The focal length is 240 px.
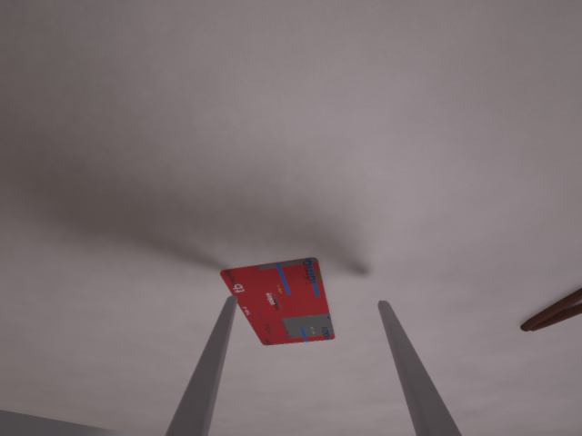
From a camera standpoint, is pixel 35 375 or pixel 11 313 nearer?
pixel 11 313

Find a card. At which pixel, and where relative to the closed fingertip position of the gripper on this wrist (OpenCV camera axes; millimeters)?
(283, 301), offset (-13, 9, 26)

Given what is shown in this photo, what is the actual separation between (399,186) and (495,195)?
0.041 metres

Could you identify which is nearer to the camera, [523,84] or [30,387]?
[523,84]

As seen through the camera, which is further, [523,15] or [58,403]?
[58,403]

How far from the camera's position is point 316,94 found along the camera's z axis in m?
0.078

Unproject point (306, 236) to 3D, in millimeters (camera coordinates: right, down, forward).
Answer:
(8, 9, 115)

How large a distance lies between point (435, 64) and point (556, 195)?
81 millimetres

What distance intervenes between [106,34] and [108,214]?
0.071 meters

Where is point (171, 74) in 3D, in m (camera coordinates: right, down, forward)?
(-0.037, -0.045, 0.075)

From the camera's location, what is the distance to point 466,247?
118 millimetres

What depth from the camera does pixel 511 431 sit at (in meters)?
0.317

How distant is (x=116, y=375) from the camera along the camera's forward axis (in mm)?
222

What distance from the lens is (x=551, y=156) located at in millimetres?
89

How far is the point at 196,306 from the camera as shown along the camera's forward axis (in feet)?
0.499

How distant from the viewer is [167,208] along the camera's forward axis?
0.106 metres

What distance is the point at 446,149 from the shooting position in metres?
0.088

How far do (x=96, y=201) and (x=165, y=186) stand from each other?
0.033 meters
